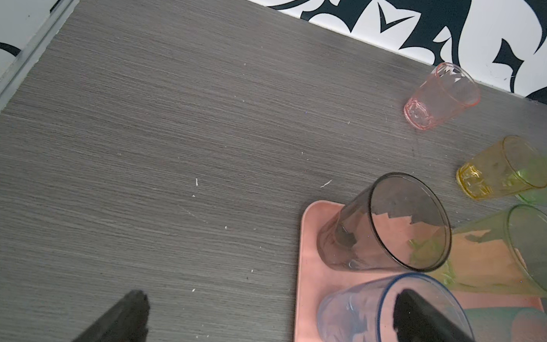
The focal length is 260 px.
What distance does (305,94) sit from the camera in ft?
1.475

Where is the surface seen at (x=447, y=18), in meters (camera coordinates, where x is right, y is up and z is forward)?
(0.365, 0.300, 0.533)

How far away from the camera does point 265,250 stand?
33.0 centimetres

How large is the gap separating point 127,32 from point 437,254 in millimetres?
494

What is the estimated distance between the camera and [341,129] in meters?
0.441

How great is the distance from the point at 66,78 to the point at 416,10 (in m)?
0.637

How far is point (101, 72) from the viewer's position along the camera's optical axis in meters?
0.360

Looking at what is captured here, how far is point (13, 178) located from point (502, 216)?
1.738ft

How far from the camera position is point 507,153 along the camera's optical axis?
1.432 feet

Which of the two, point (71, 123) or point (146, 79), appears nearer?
point (71, 123)

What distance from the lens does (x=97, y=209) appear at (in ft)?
0.968

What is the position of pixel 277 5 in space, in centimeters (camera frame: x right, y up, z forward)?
(0.9, 33.3, 54.1)

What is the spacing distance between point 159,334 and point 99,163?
198 mm

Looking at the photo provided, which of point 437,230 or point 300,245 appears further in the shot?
point 300,245

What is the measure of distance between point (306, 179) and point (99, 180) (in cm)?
27.0

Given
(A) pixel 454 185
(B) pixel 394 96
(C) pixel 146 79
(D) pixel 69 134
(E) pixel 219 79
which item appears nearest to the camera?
(D) pixel 69 134

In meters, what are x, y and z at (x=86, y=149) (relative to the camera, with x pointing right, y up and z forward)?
(-0.234, 0.025, 0.316)

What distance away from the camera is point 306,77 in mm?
466

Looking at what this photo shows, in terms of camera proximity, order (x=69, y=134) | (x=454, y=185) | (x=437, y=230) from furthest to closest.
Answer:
(x=454, y=185) → (x=69, y=134) → (x=437, y=230)

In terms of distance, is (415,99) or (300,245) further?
(415,99)

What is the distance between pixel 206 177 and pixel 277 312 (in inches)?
6.97

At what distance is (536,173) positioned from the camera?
413 millimetres

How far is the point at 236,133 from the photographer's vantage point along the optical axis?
0.383m
